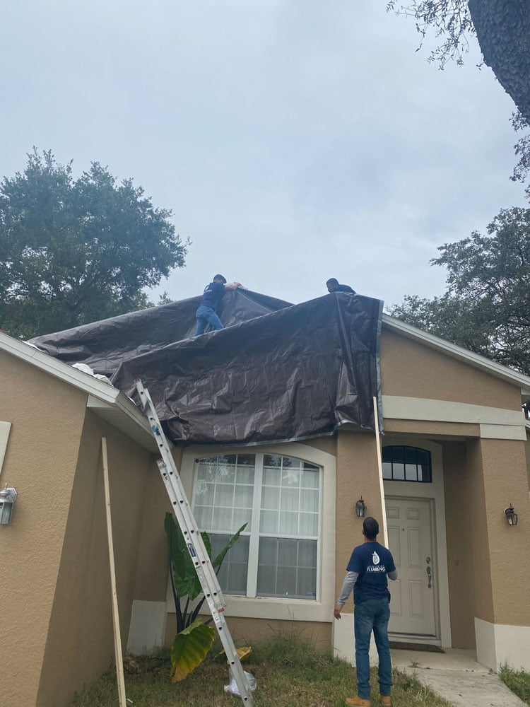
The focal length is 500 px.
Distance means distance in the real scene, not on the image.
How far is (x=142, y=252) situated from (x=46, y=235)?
3.61 m

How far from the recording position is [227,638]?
174 inches

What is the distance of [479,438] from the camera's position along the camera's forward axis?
7203 millimetres

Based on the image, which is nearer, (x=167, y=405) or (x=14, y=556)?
(x=14, y=556)

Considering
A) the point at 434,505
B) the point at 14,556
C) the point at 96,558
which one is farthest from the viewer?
the point at 434,505

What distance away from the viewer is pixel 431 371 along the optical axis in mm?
7449

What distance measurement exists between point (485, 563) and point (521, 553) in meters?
0.47

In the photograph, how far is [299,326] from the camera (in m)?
7.45

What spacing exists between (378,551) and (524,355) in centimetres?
1232

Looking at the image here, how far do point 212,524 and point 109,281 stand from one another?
14.9 m

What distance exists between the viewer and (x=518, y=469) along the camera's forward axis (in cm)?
699

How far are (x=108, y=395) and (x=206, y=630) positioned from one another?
2.79 meters

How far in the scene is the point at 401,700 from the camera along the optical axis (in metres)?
5.08

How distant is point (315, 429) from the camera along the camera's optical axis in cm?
694

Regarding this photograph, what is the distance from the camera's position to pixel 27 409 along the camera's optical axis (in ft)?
16.2

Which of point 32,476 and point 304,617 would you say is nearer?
point 32,476

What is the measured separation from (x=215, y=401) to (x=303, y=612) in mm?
3020

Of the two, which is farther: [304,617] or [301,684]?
[304,617]

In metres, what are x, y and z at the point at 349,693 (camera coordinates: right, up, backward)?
(0.87, -3.50, -5.17)

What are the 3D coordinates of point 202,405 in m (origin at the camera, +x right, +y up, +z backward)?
(-0.86, -0.72, -6.92)

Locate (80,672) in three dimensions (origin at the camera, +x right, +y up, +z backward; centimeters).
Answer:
(-184, -317, -498)

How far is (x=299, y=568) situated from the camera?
22.8 feet

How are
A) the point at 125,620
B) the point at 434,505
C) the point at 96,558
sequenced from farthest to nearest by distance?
the point at 434,505 → the point at 125,620 → the point at 96,558
